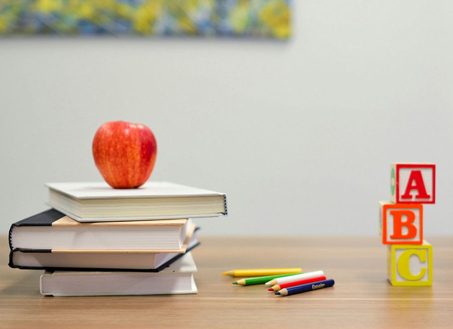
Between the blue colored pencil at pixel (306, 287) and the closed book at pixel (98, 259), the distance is 22.0 cm.
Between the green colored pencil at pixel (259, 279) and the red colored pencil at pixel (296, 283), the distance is 4.1 cm.
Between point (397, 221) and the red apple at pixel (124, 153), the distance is 32.9 cm.
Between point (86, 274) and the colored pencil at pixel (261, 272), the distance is 19.5 cm.
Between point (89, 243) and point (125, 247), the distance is 3.8 cm.
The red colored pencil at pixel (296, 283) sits 67.1 cm from the camera.
